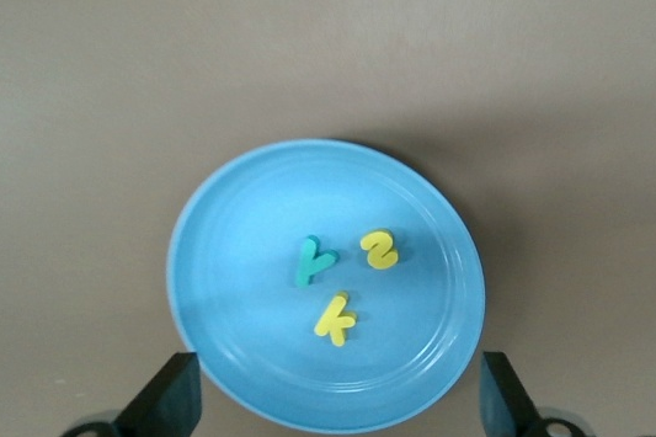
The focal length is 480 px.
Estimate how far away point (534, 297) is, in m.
0.30
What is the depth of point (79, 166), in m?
0.32
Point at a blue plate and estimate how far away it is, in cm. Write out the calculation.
Position in the image: (240, 309)
Edge pixels: (168, 286), (483, 286)
Span in the image = 483 - 168 = 315 px
Physical span ≈ 19.5 cm
Distance from the camera = focal length * physical span / span in the image = 480 * 19.5 / 315 = 29.7 cm
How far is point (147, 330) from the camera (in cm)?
34.0
